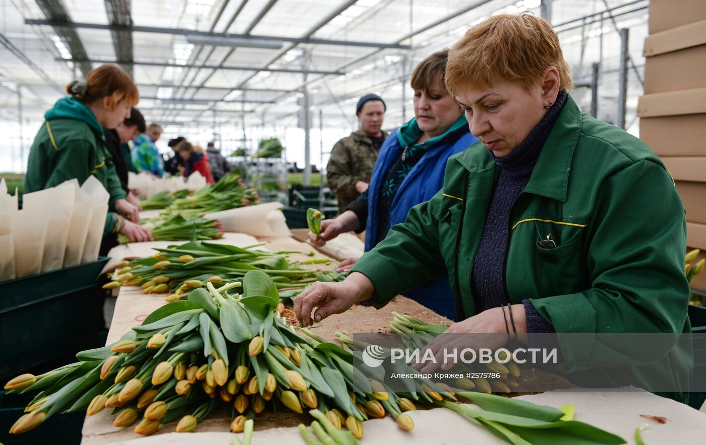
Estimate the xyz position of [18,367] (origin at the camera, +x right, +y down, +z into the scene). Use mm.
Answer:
(-1054, 457, 1693)

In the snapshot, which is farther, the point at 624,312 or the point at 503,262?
the point at 503,262

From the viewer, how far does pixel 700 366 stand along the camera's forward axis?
1569 millimetres

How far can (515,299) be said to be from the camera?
1.24 m

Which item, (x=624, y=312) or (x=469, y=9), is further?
(x=469, y=9)

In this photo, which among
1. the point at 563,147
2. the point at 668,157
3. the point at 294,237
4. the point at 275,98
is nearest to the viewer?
the point at 563,147

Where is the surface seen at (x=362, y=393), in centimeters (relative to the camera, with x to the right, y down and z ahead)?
(2, 33, 103)

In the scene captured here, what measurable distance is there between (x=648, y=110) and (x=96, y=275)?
9.14 feet

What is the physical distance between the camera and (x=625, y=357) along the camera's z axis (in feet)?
3.50

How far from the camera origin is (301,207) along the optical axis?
8.89 metres

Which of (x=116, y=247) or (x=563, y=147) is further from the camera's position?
(x=116, y=247)

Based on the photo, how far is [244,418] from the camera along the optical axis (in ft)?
3.14

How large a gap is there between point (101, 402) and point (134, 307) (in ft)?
2.73

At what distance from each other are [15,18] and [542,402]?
38.9 ft

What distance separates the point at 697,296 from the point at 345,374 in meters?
2.60

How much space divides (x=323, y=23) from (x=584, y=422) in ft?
31.5

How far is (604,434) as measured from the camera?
852 mm

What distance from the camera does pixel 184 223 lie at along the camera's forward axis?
316cm

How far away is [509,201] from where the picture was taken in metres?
1.31

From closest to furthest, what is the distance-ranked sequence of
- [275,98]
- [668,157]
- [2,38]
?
[668,157], [2,38], [275,98]

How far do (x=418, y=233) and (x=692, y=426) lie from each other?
2.61ft

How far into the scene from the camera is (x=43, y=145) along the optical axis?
2.60 metres

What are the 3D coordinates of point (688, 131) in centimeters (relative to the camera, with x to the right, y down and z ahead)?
(164, -44, 262)
